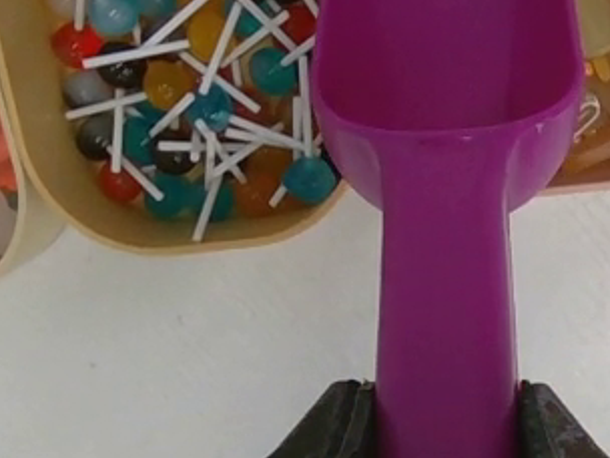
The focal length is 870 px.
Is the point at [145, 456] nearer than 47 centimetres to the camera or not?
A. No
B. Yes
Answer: B
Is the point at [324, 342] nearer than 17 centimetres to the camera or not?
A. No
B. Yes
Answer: A
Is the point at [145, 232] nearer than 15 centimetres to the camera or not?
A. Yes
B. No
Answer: B
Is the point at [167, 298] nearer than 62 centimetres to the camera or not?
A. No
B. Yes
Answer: B
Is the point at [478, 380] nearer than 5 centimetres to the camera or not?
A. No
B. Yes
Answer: A
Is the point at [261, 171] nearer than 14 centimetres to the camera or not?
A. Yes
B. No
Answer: B
